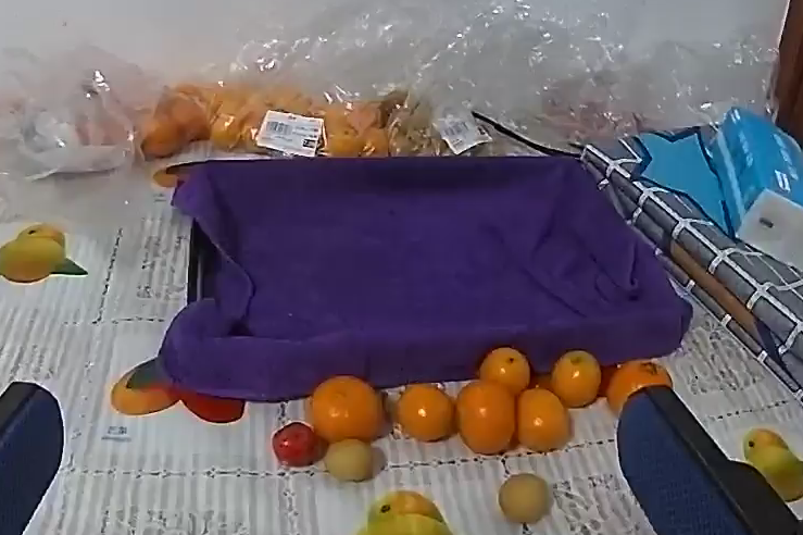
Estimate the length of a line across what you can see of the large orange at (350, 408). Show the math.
Actual size: about 4.1 cm
Edges: (309, 411), (382, 407)
Size in pixels = sqrt((382 - 309)^2 + (411 - 407)^2) = 73 px
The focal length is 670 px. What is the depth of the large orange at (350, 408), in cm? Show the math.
Distance = focal length * actual size / size in pixels = 670 * 4.1 / 73 = 37.6 cm
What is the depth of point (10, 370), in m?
0.382
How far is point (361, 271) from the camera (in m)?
0.482
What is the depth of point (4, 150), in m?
0.460
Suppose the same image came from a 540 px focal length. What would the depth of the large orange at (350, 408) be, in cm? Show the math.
Distance = focal length * actual size / size in pixels = 540 * 4.1 / 73 = 30.3 cm
